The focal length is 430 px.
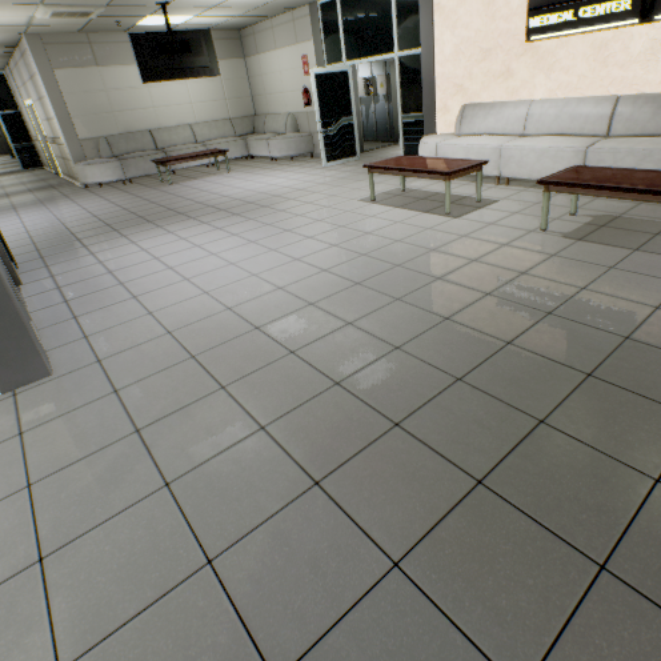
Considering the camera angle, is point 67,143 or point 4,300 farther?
point 67,143

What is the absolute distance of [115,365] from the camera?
3.11 m

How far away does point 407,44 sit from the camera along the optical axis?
293 inches

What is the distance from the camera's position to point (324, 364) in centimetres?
275

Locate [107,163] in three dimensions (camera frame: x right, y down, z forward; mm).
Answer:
(-5221, -3985, 10214)

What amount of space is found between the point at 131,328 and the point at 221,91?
10756 mm

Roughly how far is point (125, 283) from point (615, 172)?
16.6 ft

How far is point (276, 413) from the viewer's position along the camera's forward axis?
241 cm

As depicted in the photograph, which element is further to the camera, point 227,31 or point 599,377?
point 227,31

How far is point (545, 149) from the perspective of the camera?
5.31m

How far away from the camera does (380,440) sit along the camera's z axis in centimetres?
212

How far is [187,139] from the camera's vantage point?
11525 millimetres

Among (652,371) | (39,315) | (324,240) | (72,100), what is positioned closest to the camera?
(652,371)

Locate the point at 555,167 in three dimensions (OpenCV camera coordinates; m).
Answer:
(3.00, -2.18, 5.31)

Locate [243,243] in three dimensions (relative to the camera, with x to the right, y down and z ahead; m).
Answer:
(-1.04, -1.08, 5.22)

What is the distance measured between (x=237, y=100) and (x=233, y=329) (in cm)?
1126

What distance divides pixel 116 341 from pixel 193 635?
242 centimetres

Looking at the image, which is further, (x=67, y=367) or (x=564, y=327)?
(x=67, y=367)

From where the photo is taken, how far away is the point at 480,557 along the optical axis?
1564mm

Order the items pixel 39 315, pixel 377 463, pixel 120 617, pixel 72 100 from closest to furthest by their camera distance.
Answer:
pixel 120 617, pixel 377 463, pixel 39 315, pixel 72 100

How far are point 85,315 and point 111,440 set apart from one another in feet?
6.39

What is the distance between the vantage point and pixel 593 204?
479cm

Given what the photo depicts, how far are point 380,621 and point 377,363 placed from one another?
56.6 inches
